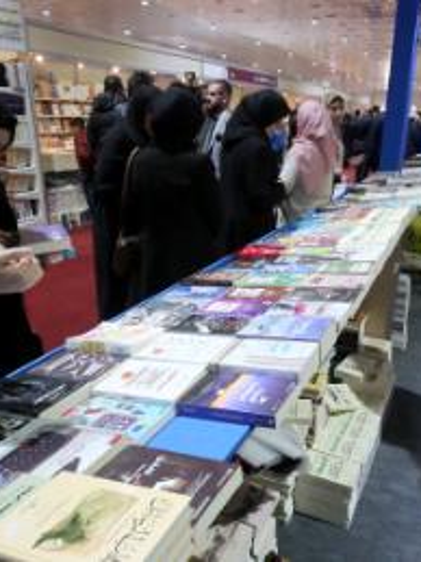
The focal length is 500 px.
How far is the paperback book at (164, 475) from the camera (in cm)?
80.9
